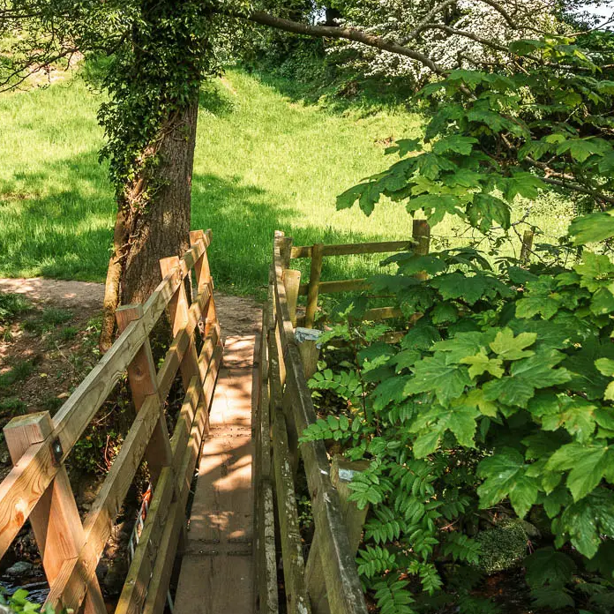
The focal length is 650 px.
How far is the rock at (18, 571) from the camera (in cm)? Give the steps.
Edges: (3, 571), (38, 569)
Actual span: about 32.2 cm
Span in the image = sqrt((38 - 3)^2 + (571 - 569)^2) = 35 px
Depth = focal length * actual span / span in the image = 650 * 32.2 / 35 = 598.0 cm
